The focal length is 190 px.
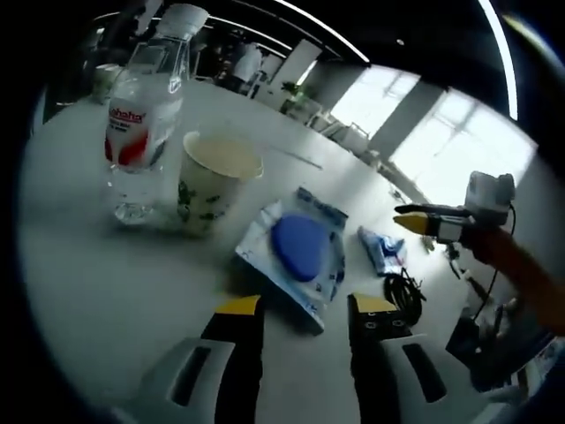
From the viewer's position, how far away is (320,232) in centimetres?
26.4

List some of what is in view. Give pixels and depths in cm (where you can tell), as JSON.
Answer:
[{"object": "white counter", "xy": [97, 274]}, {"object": "small blue snack pack", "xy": [381, 250], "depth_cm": 30.3}, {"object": "blue disc", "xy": [298, 251], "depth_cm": 21.1}, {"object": "water bottle", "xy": [143, 117]}, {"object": "paper cup", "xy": [214, 179], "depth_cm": 11.7}, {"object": "coiled black cable", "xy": [406, 289]}]

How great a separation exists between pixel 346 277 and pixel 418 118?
3.135m

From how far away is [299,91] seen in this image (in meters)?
2.830

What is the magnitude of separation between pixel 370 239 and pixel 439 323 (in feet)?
0.979

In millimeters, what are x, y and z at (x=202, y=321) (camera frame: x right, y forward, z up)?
(-73, 111, -77)

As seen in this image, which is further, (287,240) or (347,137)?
(347,137)

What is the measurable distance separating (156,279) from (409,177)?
282.7 cm

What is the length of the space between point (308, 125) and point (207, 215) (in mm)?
3373

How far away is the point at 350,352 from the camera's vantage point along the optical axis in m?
0.156

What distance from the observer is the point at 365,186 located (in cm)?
72.2

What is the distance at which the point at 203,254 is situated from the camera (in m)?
0.152

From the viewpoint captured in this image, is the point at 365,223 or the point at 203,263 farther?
the point at 365,223

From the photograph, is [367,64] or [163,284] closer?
[163,284]

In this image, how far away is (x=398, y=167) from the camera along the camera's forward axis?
8.070 ft

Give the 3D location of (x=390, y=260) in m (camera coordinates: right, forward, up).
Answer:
(0.187, 0.347, -0.088)

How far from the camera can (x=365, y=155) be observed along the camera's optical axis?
214.3 centimetres

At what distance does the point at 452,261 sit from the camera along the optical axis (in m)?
0.975
